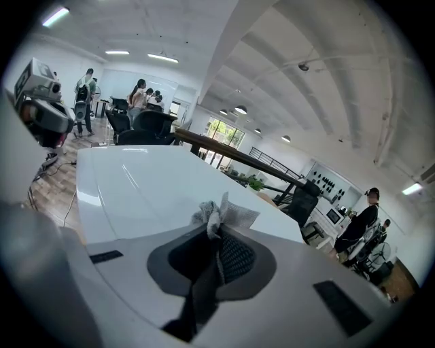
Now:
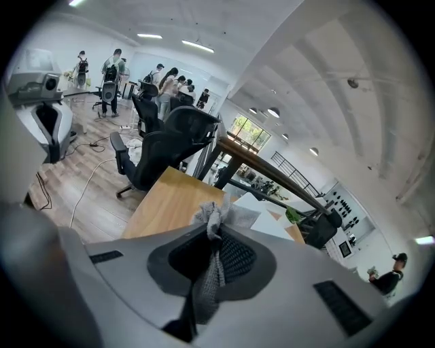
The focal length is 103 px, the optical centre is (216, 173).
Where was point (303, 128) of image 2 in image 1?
[273, 120]
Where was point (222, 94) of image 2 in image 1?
[192, 101]
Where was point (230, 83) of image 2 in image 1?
[197, 89]
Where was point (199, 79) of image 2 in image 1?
[168, 90]
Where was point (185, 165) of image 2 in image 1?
hidden
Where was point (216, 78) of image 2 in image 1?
[184, 86]
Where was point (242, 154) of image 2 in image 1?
[197, 140]
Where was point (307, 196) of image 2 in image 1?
[273, 170]
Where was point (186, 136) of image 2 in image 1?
[150, 132]
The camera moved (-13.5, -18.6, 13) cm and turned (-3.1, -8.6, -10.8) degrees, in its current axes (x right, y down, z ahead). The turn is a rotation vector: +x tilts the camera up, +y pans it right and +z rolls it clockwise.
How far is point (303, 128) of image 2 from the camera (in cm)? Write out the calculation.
In image 1: (273, 120)
Lens distortion: too large to triangulate
Estimated depth ≈ 452.5 cm
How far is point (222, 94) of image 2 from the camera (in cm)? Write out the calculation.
In image 1: (192, 101)
Lens distortion: too large to triangulate
Estimated depth ≈ 424.1 cm
